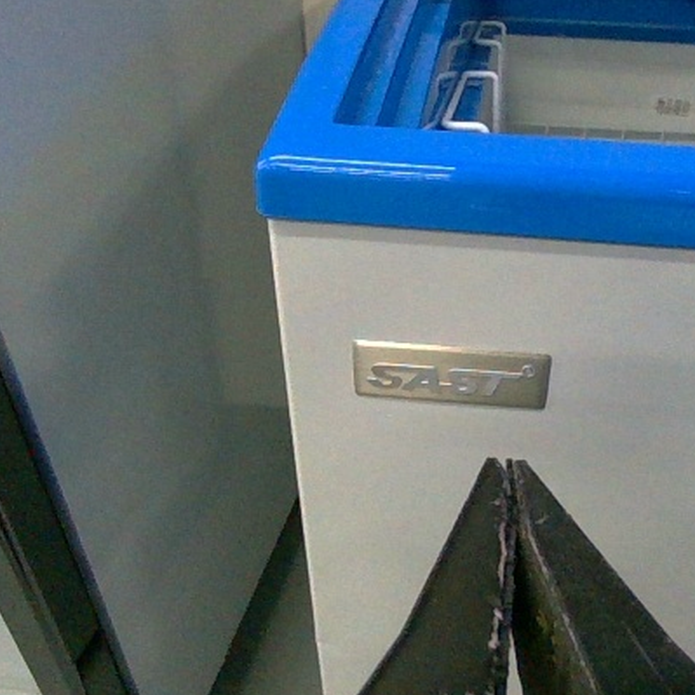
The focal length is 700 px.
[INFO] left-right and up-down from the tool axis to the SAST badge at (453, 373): 0.1in to the left; 2.9in down
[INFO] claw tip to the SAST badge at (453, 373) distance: 6.3in
